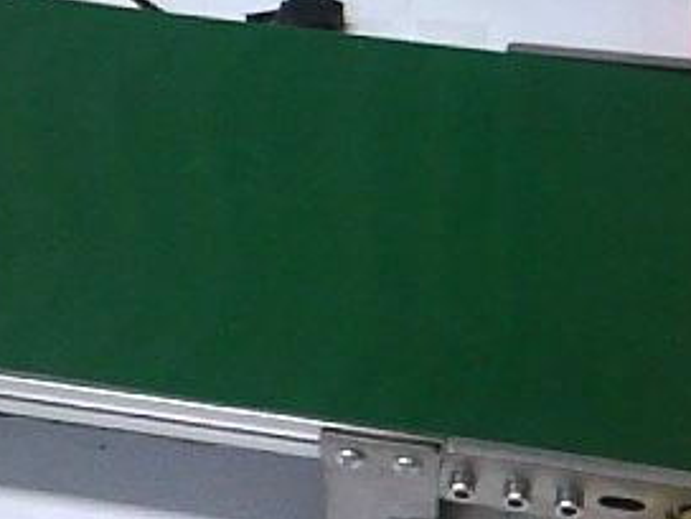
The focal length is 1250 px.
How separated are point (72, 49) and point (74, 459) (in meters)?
0.13

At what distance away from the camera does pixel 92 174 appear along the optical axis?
0.39m

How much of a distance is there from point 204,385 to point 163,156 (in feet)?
0.28

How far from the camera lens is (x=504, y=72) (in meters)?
0.41

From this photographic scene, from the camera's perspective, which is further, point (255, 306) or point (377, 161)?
point (377, 161)

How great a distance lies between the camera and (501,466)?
325 mm

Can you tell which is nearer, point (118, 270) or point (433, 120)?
point (118, 270)

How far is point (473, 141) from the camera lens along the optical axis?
1.277 feet

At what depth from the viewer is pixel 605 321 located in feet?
1.14

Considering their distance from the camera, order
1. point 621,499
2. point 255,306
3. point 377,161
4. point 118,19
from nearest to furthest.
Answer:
point 621,499 → point 255,306 → point 377,161 → point 118,19

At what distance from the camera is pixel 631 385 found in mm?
333

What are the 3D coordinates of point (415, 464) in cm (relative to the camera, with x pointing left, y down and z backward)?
(-1.9, 5.5, -33.2)

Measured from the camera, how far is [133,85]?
0.41m

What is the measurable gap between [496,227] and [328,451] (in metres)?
0.09

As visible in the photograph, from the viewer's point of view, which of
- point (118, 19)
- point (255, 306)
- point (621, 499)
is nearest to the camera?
point (621, 499)

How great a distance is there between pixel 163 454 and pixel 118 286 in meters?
0.07

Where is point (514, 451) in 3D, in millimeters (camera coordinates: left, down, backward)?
(-44, 50, -323)

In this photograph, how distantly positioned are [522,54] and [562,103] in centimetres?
2.5

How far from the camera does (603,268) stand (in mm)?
358

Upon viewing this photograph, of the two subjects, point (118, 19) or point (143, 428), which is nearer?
point (143, 428)

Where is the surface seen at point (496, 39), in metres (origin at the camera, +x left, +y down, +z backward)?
(-0.063, -0.091, -0.519)

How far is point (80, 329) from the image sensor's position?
1.150ft
